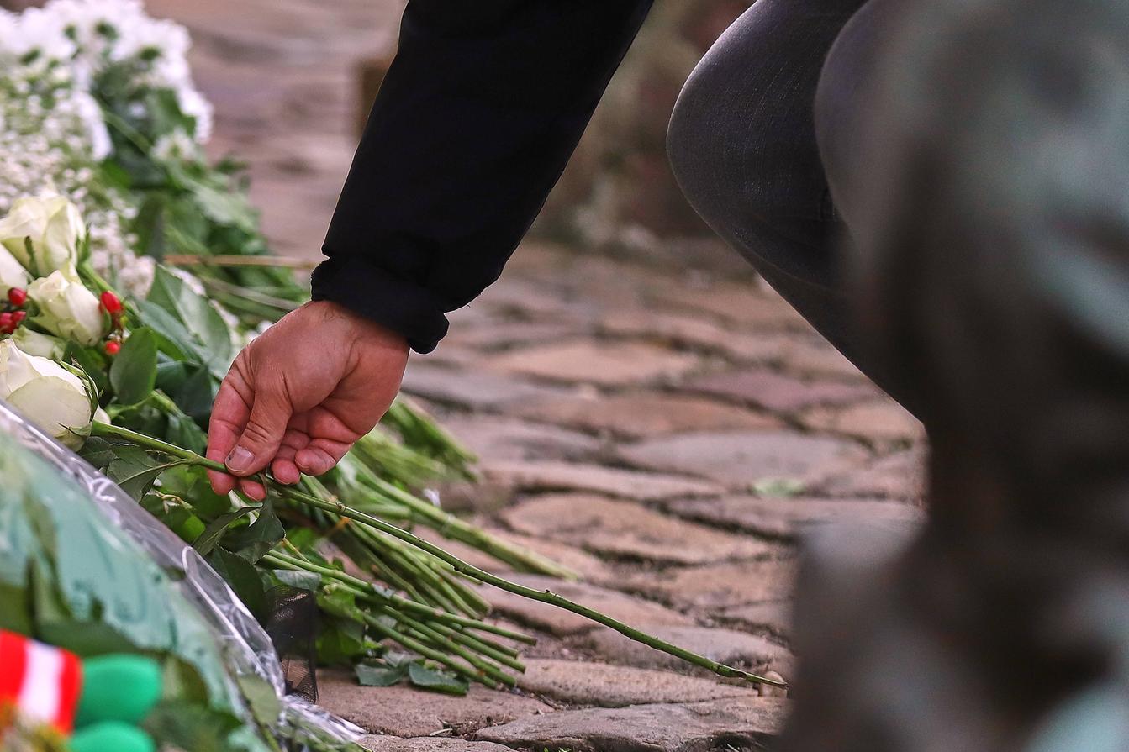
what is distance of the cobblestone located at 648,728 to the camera 1.24 m
